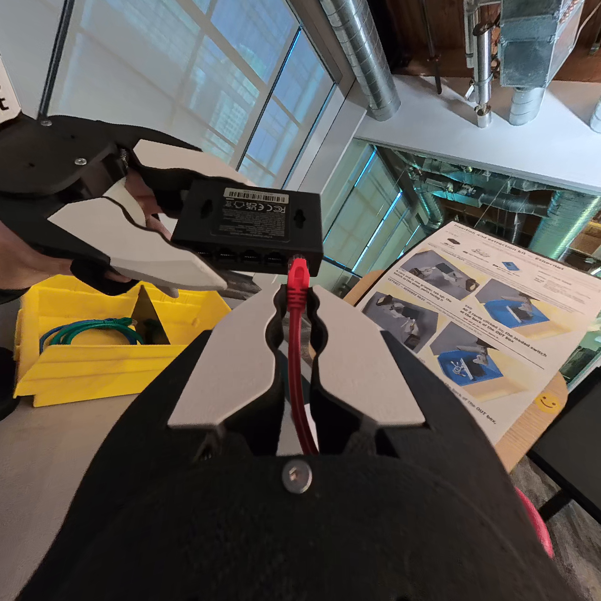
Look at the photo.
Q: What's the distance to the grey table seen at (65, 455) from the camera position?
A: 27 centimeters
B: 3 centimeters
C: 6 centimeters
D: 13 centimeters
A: A
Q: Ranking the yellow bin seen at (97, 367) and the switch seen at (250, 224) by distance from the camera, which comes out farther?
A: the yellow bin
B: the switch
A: A
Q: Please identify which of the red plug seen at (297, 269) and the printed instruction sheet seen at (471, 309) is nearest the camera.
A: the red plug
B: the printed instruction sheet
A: A
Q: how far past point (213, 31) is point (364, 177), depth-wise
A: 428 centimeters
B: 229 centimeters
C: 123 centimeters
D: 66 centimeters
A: B
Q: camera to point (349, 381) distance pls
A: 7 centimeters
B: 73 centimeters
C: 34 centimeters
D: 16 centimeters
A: A
